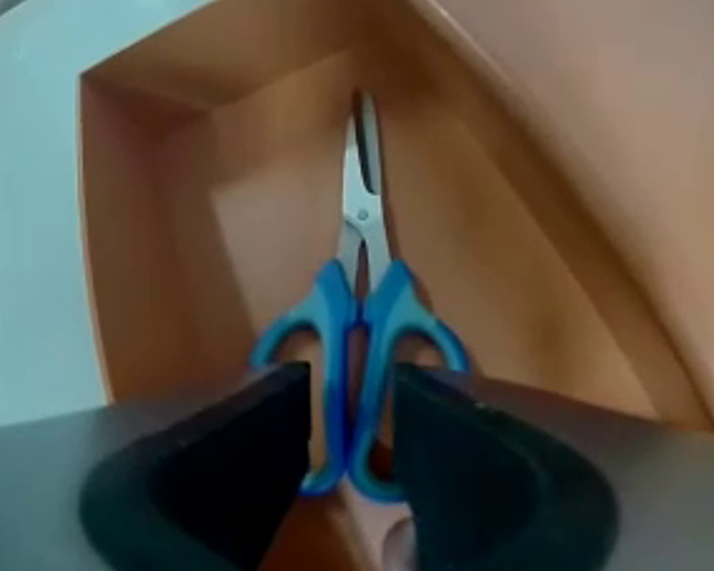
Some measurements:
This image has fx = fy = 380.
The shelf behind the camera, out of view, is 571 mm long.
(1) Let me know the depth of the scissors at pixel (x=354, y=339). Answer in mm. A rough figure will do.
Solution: about 129 mm
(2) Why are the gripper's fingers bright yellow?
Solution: They aren't yellow; they're black.
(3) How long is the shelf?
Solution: The shelf is 571 mm long.
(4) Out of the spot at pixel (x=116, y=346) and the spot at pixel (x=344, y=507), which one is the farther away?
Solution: the spot at pixel (x=344, y=507)
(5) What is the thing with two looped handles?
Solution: It is a pair of scissors.
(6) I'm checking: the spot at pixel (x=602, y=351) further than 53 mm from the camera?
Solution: yes
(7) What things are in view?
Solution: A pair of scissors, an open orange-brown container and the gripper's two fingers are in view.
